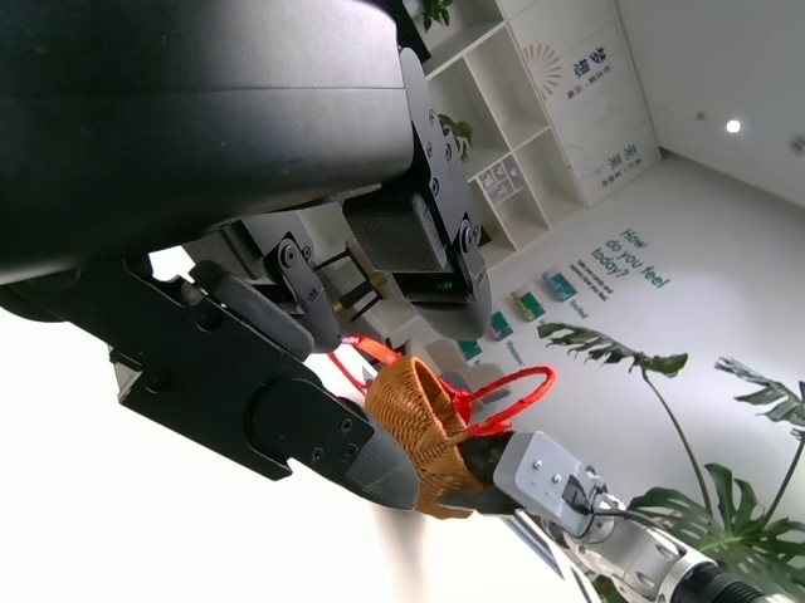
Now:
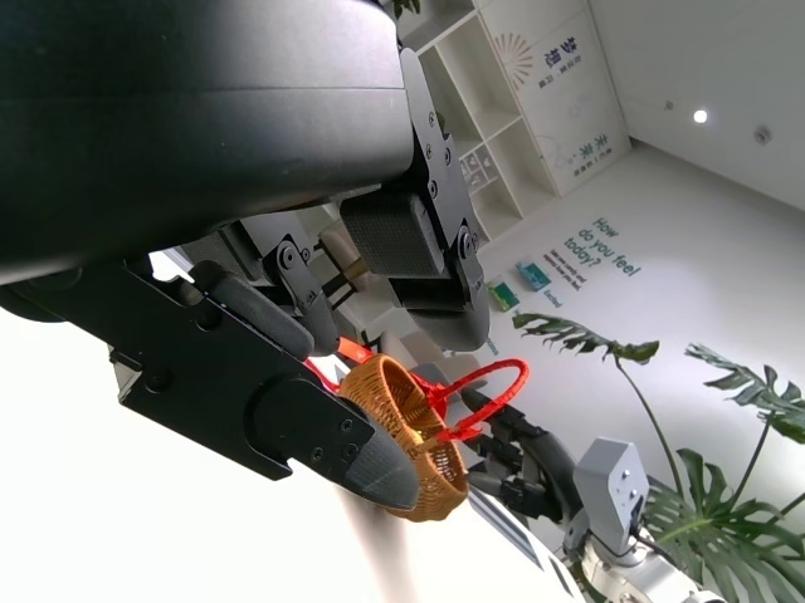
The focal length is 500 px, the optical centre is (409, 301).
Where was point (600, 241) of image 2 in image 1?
[628, 252]
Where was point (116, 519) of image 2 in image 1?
[165, 495]
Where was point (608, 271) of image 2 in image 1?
[636, 283]
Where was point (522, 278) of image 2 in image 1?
[548, 288]
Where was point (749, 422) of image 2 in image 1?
[781, 438]
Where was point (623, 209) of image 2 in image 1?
[652, 219]
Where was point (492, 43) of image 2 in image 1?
[520, 54]
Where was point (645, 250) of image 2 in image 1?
[675, 262]
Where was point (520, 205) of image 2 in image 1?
[546, 215]
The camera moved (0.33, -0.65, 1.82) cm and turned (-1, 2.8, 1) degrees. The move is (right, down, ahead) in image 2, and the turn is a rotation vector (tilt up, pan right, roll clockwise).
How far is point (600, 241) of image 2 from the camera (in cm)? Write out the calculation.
Match in image 1: (628, 252)
Lens distortion: small
Without the rotation = (628, 252) rotated by (1, -2.8, -1) degrees = (599, 241)
Shift in x = 599 − 600 = -1 px, too small to triangulate
Depth by eye ≈ 360.3 cm
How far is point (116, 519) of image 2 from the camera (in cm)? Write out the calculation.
Match in image 1: (165, 495)
Lens distortion: small
Without the rotation = (165, 495) rotated by (1, -2.8, -1) degrees = (139, 494)
Shift in y = 494 − 519 = -25 px
Pixels from centre = 494 − 301 = 193 px
Depth = (focal length × move down − pixels from centre × move ahead) / shift = (500 × (-0.65) − 193 × 1.82) / (-25) = (-325 − 351.26) / (-25) = -676.26 / (-25) = 27.1 cm
